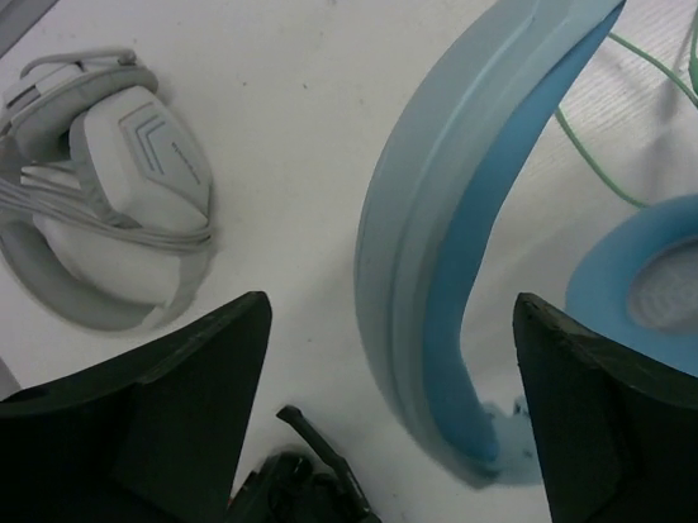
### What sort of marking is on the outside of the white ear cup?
Nested V-shaped chevron lines

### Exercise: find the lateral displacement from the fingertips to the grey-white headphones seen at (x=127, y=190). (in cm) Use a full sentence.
The sideways correction needed to align the end effector with the grey-white headphones seen at (x=127, y=190) is 18.7cm to the left.

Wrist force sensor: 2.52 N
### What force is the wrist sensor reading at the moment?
The wrist force sensor reads 2.52 N.

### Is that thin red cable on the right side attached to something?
The thin cable on the right is green, not red, and I can't tell for sure what it's attached to.

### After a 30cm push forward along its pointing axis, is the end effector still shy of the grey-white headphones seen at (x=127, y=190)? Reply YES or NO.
NO

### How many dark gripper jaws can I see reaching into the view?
There are two dark gripper jaws in view.

